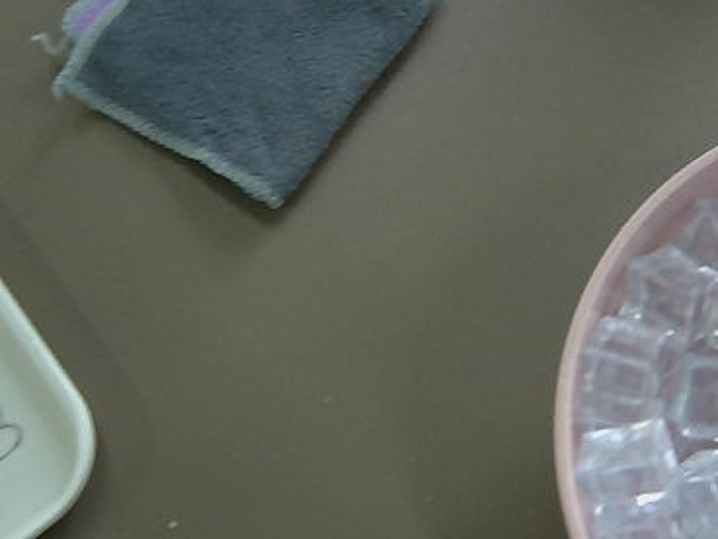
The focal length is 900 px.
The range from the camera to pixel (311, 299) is 36.2 cm.
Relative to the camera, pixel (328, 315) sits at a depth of 35.9 cm.
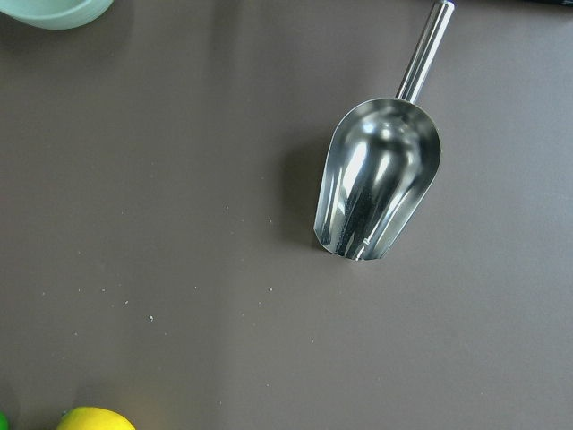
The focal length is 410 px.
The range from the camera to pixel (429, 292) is 39.7 cm.
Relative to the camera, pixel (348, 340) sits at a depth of 39.0 cm.
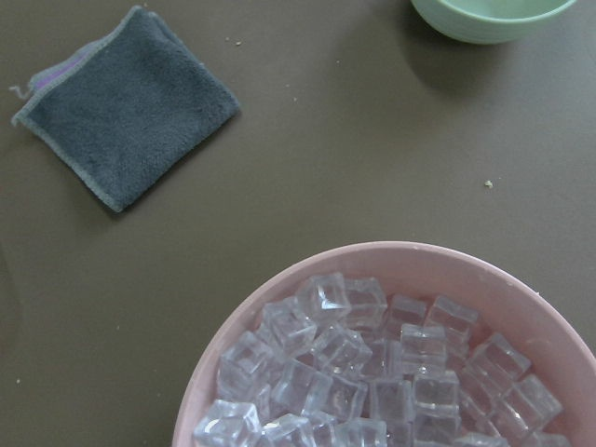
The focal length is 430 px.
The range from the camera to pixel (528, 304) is 20.6 cm.
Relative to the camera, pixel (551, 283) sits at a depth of 29.7 cm.
